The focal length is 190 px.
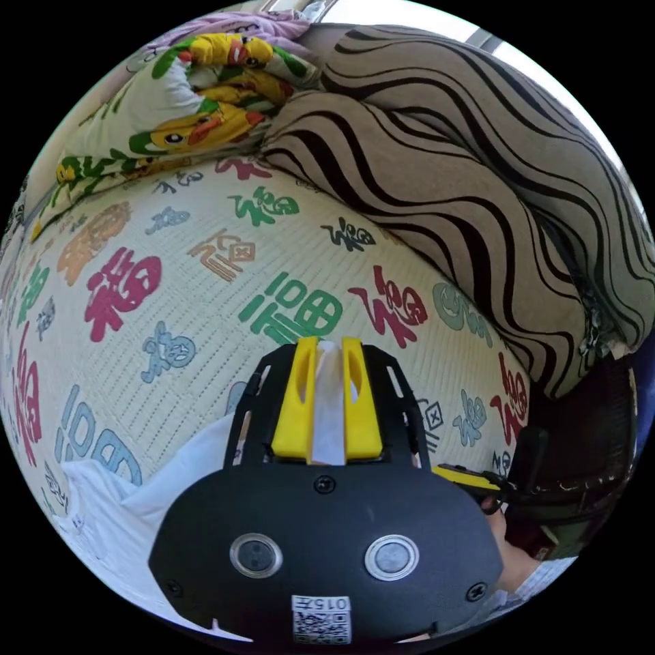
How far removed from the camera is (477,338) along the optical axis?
282mm

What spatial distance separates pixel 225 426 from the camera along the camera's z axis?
12.1 cm

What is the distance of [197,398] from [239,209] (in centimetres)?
25.3

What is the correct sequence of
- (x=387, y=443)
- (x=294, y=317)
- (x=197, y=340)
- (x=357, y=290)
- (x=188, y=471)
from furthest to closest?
(x=357, y=290) > (x=294, y=317) > (x=197, y=340) > (x=188, y=471) > (x=387, y=443)

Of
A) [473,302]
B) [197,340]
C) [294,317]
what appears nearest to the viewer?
[197,340]

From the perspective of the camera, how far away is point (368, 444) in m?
0.061

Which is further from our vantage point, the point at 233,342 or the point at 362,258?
the point at 362,258

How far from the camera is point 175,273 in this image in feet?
0.521

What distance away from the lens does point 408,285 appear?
268mm

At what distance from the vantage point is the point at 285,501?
0.040 meters

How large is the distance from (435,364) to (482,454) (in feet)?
0.533

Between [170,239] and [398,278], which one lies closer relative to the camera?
[170,239]

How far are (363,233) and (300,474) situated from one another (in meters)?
0.320

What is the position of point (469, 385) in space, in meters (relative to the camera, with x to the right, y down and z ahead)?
(0.204, 0.075, 0.231)

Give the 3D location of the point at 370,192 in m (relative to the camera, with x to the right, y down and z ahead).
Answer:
(0.068, -0.240, 0.271)

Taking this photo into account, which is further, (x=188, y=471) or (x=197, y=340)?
(x=197, y=340)

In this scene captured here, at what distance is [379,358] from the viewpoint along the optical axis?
0.100 m

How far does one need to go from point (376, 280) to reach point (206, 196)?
301 millimetres

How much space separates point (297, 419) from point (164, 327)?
0.159 meters

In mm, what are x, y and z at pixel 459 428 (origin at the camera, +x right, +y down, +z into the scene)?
(166, 122, 196)

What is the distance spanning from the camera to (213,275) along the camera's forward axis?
0.174m

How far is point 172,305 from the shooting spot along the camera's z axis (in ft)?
0.480

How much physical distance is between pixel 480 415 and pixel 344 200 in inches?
16.59
